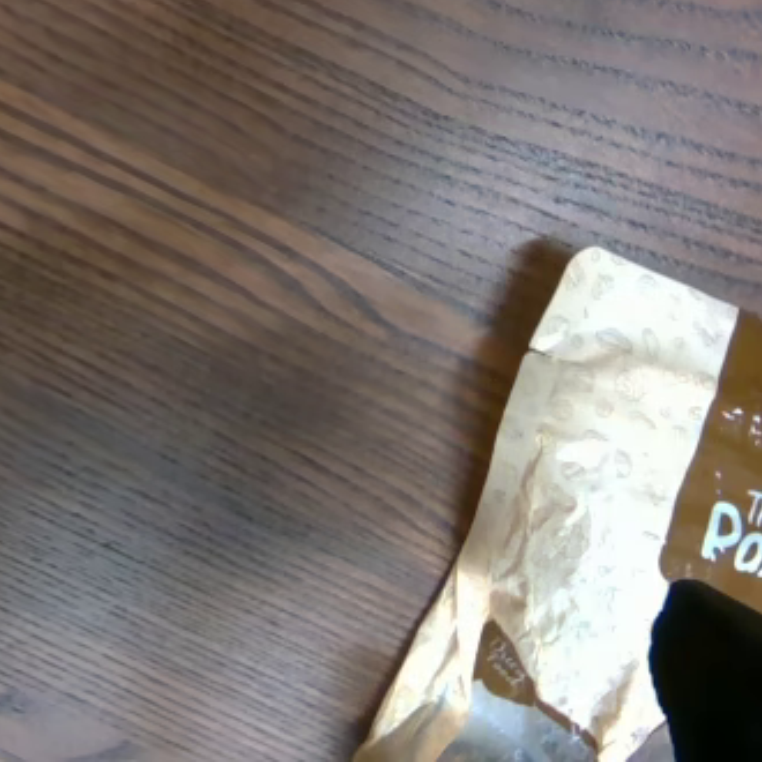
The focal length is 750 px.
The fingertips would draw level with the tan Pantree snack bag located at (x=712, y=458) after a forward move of 2.9 inches.
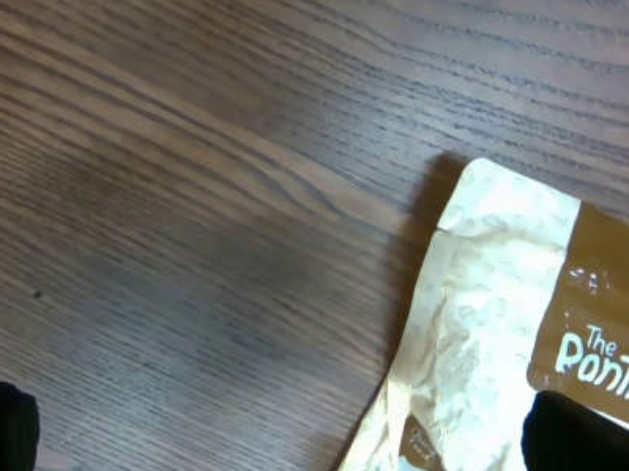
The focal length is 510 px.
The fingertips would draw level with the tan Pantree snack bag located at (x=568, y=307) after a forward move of 2.9 inches.
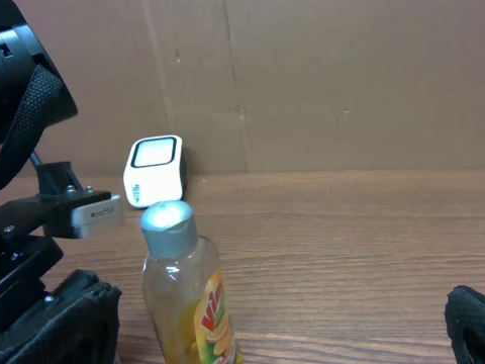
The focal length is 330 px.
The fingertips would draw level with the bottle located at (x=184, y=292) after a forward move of 3.3 inches.
